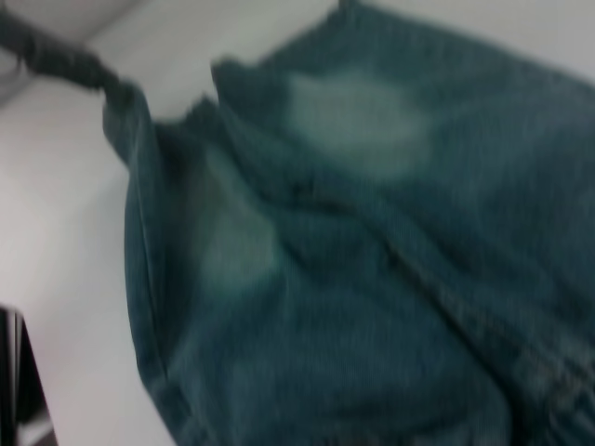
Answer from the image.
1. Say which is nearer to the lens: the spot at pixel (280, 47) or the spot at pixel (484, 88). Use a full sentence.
Comparing the spot at pixel (280, 47) and the spot at pixel (484, 88), the smaller distance from the camera belongs to the spot at pixel (484, 88).
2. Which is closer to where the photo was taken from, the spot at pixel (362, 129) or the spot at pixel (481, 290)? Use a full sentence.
Out of the spot at pixel (362, 129) and the spot at pixel (481, 290), closest to the camera is the spot at pixel (481, 290).
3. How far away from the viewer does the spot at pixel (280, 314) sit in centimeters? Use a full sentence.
The depth of the spot at pixel (280, 314) is 37.2 cm.
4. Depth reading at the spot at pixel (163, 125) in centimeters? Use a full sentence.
Measured from the camera, the spot at pixel (163, 125) is 58.7 cm away.
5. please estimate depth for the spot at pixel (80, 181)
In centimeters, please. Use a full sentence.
From the lens, the spot at pixel (80, 181) is about 60.4 cm away.
